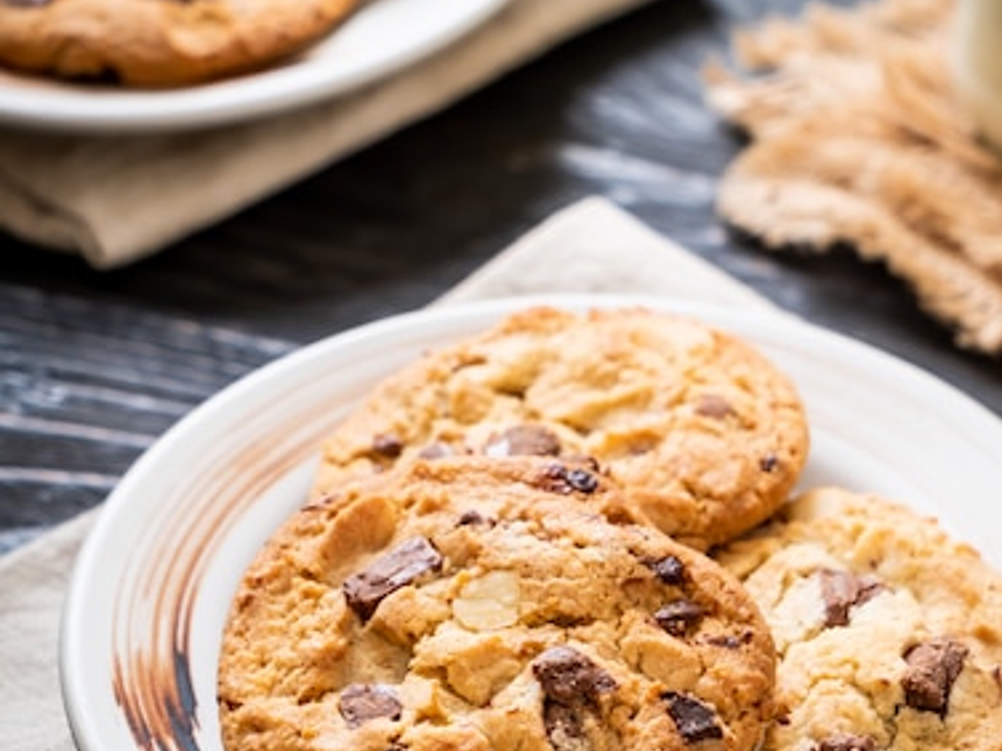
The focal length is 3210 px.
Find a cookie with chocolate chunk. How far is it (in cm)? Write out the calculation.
Location: (486, 683)
Opposite edges: (219, 688), (768, 677)
Span in pixels = sqrt((768 - 219)^2 + (688 - 677)^2) = 549 px
Real span: about 8.3 cm
Distance = focal length * real span / span in pixels = 3210 * 8.3 / 549 = 48.5 cm
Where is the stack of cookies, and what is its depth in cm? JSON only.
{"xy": [619, 635], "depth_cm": 48.9}
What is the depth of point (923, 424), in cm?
56.4
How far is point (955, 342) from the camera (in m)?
0.65
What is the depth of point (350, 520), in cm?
50.8
